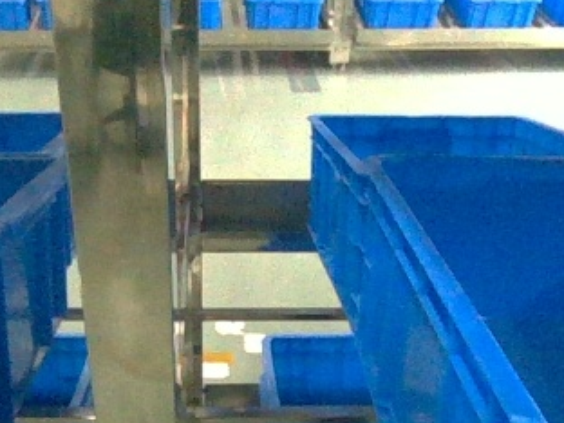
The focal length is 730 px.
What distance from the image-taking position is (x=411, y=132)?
43.28 inches

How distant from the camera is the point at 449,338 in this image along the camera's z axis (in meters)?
0.38

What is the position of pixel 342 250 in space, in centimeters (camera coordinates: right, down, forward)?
(6.2, 4.2, 77.6)

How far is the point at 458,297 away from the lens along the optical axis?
397 mm

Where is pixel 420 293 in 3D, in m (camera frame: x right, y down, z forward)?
(0.081, 0.050, 0.439)

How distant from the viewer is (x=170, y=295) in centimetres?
28.1

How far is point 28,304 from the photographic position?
575 mm

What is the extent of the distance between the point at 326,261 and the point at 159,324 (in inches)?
23.54

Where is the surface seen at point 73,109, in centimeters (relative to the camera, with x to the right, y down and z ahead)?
(-7.1, -3.5, 24.6)

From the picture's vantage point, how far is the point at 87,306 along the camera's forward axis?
0.931 feet

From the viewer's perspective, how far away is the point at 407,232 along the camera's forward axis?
0.49 metres

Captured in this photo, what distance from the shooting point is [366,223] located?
64.9cm

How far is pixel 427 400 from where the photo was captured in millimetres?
429
